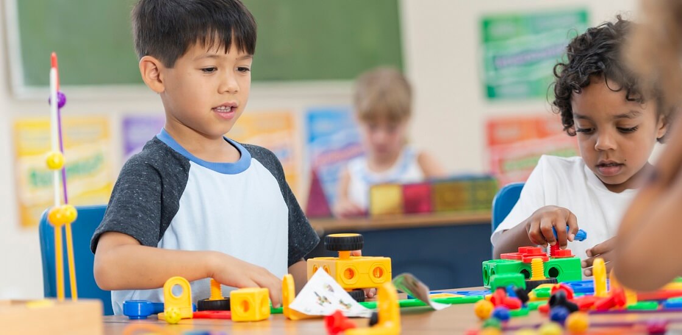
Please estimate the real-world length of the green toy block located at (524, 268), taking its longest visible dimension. about 0.13 m
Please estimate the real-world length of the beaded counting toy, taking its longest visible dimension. about 0.28 m
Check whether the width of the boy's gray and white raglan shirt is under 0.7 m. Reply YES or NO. YES
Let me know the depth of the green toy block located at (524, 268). about 1.79 m
